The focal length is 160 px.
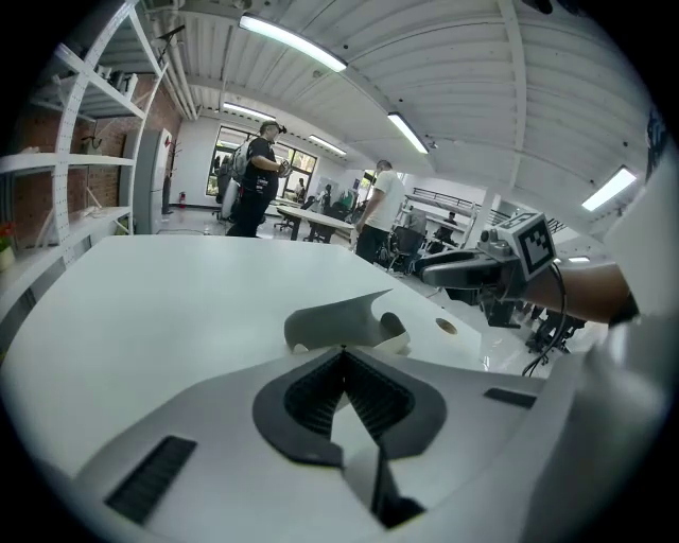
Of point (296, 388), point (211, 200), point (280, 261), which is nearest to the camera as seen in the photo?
point (296, 388)

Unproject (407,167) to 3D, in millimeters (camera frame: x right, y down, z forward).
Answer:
(1921, -2915, 3903)

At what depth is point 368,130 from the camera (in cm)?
290.9

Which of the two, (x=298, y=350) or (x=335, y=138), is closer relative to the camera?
(x=298, y=350)

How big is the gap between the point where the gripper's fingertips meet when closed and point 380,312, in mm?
216

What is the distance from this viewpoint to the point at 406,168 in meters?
3.93

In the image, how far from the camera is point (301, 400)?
0.231 ft

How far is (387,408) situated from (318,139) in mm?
4946

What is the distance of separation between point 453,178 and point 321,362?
192.52 inches

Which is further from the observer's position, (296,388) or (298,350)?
(298,350)

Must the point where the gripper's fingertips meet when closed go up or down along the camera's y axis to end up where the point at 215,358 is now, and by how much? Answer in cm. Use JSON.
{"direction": "down", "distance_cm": 3.9}

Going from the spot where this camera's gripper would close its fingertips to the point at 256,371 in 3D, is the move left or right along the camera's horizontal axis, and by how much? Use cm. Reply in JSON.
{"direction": "left", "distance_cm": 5.5}

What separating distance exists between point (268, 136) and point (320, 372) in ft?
6.98

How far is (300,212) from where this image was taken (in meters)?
1.79

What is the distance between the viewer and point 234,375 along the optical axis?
71 mm

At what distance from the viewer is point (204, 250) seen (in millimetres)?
302

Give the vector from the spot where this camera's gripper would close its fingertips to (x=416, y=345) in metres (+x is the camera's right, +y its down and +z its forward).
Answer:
(0.122, 0.076, 0.133)

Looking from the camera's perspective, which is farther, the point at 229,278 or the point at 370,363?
the point at 229,278

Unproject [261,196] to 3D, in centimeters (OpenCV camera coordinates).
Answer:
(-83.9, -77.6, 152.3)

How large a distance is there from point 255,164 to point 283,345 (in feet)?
5.81

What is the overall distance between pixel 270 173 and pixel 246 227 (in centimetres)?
64.6

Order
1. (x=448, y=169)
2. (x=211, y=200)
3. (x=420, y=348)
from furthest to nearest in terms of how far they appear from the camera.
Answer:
(x=211, y=200) → (x=448, y=169) → (x=420, y=348)

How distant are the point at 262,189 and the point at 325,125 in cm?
308.2

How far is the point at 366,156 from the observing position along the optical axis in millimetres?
4017

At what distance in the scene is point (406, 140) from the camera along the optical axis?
2745 mm

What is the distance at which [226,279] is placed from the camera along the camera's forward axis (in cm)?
24.9

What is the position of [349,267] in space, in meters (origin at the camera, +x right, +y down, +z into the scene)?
(0.029, -0.005, 0.489)
